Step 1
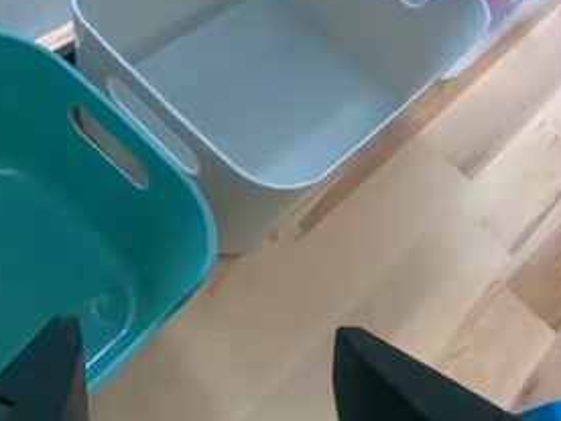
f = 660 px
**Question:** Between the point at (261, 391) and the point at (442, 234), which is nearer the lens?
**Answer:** point at (261, 391)

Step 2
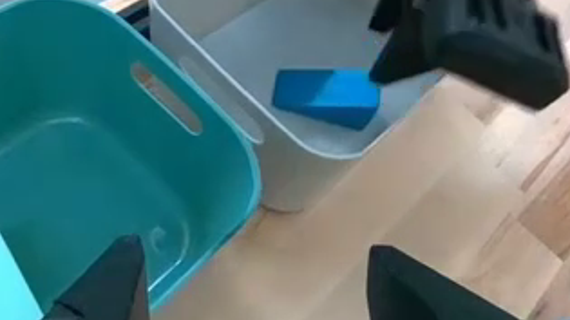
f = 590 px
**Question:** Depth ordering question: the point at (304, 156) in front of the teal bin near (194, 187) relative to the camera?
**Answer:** Yes.

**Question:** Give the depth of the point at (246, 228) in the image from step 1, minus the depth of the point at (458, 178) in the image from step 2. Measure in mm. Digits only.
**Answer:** -79

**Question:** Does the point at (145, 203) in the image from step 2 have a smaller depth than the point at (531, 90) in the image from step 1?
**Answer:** Yes.

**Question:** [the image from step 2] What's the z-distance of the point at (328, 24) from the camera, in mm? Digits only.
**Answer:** 408

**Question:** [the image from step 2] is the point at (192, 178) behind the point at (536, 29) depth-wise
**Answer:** Yes.

